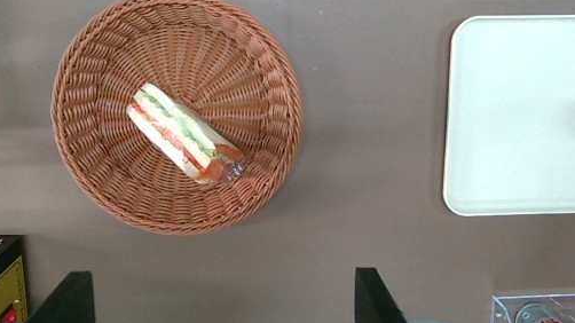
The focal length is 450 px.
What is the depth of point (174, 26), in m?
0.547
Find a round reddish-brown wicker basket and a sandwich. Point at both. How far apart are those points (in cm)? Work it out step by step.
Round reddish-brown wicker basket: pixel (188, 42), depth: about 55.0 cm
Sandwich: pixel (194, 146), depth: about 47.1 cm
Gap in the image plane: about 12.3 cm
Depth gap = 55.0 - 47.1 = 7.9 cm
Total distance = sqrt(gap in the image plane^2 + depth gap^2) = sqrt(12.3^2 + 7.9^2) = 14.6 cm
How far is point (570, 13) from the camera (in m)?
0.564
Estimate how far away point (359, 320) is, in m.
0.141
